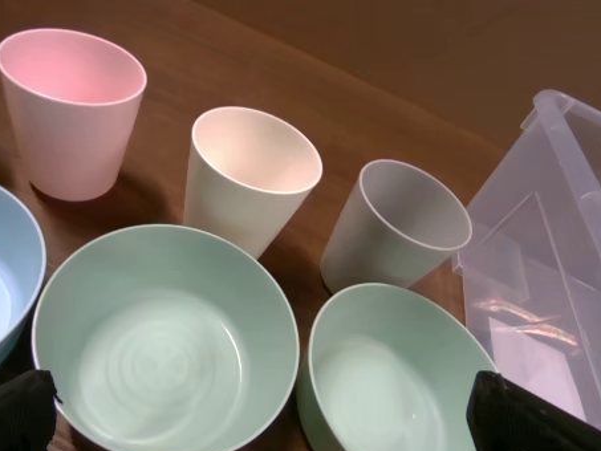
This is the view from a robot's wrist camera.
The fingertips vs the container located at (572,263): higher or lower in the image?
lower
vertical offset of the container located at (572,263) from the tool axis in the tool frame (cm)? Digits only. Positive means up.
-4.4
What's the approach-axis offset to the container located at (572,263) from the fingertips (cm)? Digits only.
13.6
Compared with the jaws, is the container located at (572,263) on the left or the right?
right
